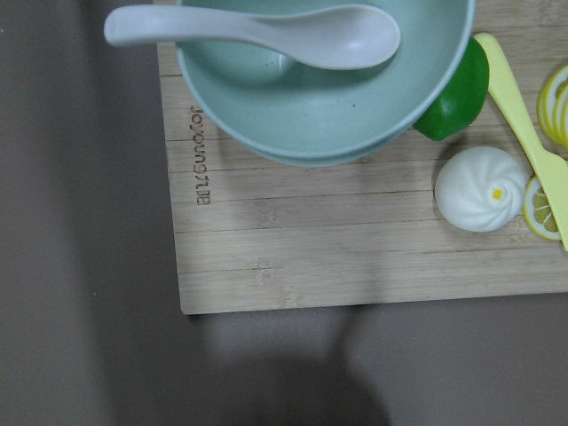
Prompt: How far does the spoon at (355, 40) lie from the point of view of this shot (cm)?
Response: Around 22cm.

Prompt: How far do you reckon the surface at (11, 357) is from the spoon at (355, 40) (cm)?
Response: I get 35cm.

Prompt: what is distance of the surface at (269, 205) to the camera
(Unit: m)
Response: The surface at (269, 205) sits about 0.30m away.

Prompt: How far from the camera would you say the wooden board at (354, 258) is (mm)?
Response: Depth: 310mm.

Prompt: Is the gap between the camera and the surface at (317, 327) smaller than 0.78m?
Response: Yes.

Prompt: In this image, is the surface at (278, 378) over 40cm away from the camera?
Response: No.

